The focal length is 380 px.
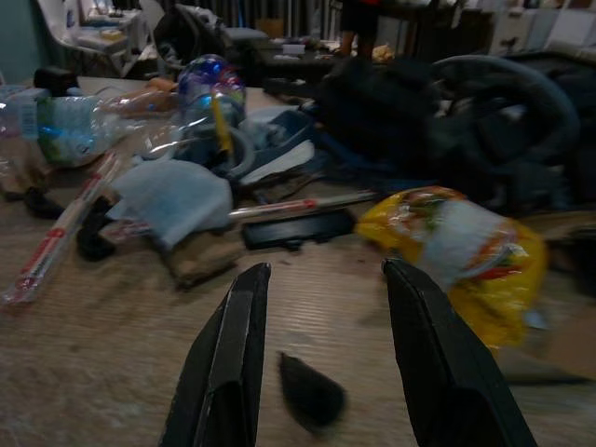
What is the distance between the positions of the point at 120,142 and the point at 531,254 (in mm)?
415

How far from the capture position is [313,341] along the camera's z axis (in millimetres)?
224

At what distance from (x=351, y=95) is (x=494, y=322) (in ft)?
0.74

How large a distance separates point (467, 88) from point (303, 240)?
197 mm

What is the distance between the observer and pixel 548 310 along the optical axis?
259mm

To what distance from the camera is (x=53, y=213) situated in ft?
1.07

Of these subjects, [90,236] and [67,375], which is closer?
[67,375]

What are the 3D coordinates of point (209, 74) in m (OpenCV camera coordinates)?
(-0.093, -0.154, 0.410)

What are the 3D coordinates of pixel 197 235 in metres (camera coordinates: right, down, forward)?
(-0.076, 0.013, 0.294)

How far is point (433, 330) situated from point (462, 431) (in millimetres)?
18

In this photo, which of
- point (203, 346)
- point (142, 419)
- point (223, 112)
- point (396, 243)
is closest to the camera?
point (203, 346)

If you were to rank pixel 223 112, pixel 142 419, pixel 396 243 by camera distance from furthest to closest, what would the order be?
pixel 223 112 → pixel 396 243 → pixel 142 419

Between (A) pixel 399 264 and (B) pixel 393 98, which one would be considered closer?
(A) pixel 399 264

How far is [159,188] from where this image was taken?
29.1cm

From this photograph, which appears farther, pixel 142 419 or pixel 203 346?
pixel 142 419

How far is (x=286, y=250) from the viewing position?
29.5 cm

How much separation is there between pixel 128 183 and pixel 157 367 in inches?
5.70

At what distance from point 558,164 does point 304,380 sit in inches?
10.17

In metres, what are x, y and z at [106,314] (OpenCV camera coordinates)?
(-0.118, 0.060, 0.237)

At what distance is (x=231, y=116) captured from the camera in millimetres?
389

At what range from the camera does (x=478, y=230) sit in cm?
24.1

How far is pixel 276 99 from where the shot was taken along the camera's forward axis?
63.5cm

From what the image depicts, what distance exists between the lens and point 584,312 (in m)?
0.26
